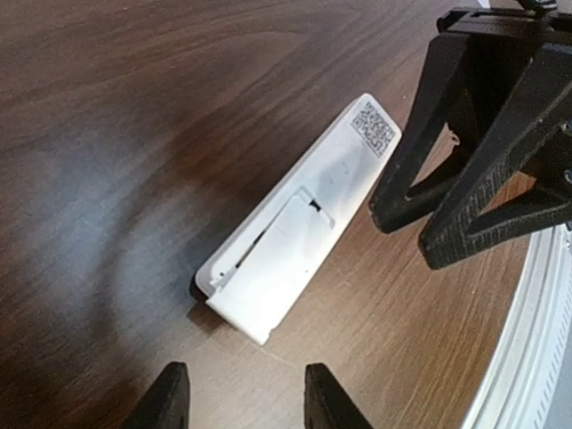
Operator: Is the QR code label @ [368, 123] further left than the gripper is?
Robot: No.
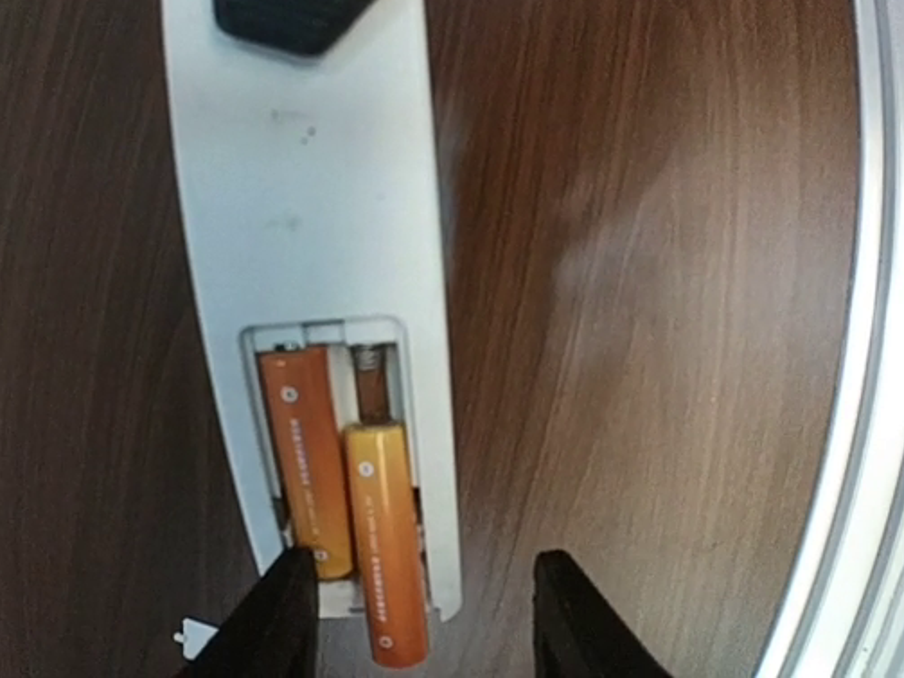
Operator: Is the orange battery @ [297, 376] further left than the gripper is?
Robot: Yes.
